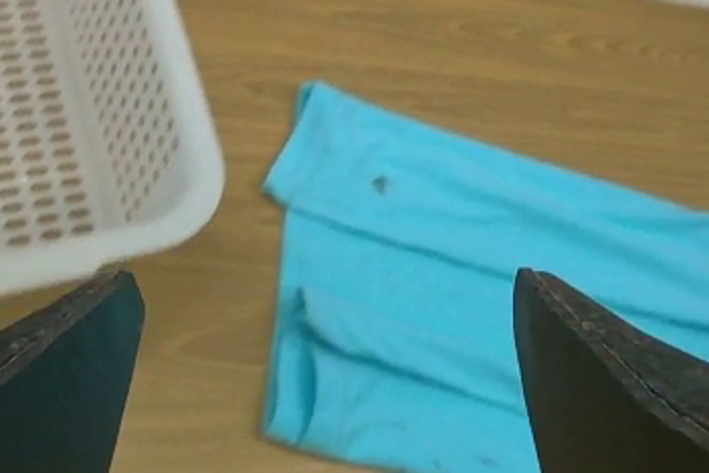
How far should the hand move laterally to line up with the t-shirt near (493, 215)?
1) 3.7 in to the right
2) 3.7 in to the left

1

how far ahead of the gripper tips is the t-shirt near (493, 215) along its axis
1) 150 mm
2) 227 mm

2

